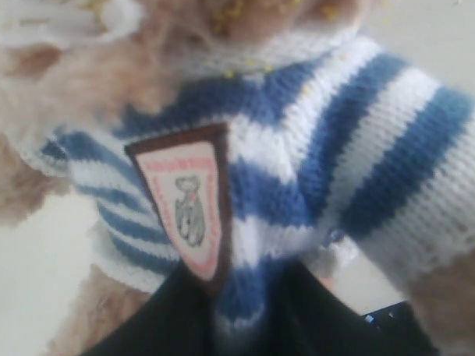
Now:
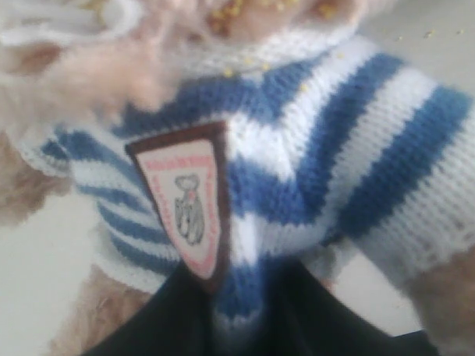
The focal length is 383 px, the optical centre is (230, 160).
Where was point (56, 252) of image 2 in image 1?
[41, 260]
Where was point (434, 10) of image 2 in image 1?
out of view
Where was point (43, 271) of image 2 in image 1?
[32, 280]
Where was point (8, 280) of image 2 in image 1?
[0, 292]
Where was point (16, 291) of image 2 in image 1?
[11, 301]
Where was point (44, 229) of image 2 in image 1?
[25, 239]
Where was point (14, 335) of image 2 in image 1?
[17, 343]
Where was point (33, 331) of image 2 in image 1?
[33, 338]
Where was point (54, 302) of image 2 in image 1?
[49, 308]
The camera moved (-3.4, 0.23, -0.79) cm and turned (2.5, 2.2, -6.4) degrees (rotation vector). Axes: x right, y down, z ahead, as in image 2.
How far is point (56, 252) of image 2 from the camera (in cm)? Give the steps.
In image 1: (41, 260)
Lens distortion: small
Corrected for the turn = (41, 260) rotated by (-2.5, -2.2, 6.4) degrees = (9, 257)
Disparity in x = 9 − 56 = -47 px
Pixels from centre = 9 − 230 = -221 px
Depth = (focal length × move right − pixels from centre × move ahead) ÷ disparity = (383 × (-3.4) − (-221) × (-0.79)) ÷ (-47) = (-1302.2 − 174.59) ÷ (-47) = -1476.79 ÷ (-47) = 31.4 cm
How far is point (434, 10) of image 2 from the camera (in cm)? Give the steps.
In image 1: out of view, so can't triangulate
Depth by eye ≈ 23.1 cm
